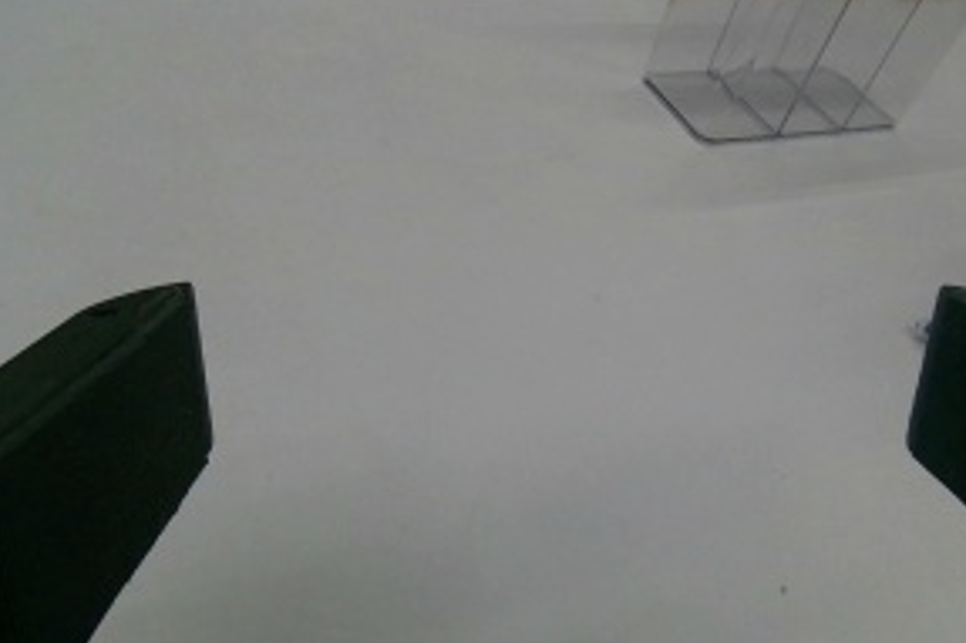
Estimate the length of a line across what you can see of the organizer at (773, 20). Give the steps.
Real span ≈ 13.8 cm
Endpoints: (664, 20), (964, 20)
Span in pixels = 964 - 664 = 300 px
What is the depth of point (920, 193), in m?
0.337
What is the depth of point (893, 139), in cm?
36.8
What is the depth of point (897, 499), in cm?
21.2
